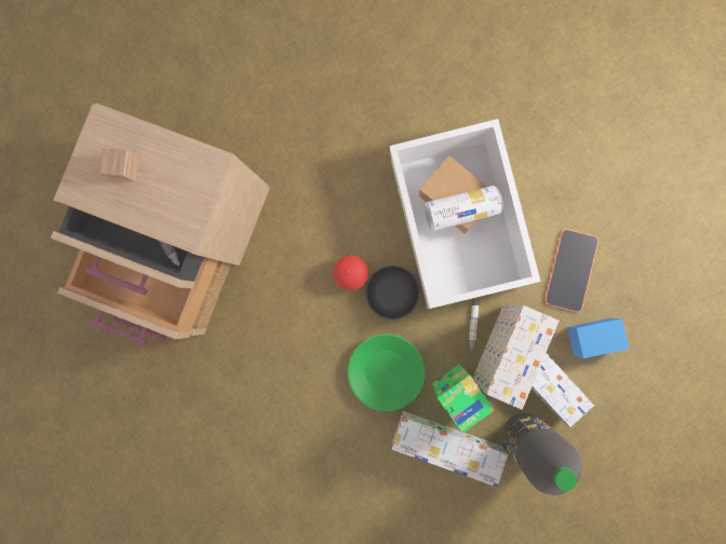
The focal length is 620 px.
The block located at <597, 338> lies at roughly 112.1 cm from the camera.
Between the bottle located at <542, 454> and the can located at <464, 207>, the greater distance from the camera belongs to the can.
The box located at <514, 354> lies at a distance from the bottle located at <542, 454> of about 15.7 cm.
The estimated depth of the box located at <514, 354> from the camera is 98.4 cm.
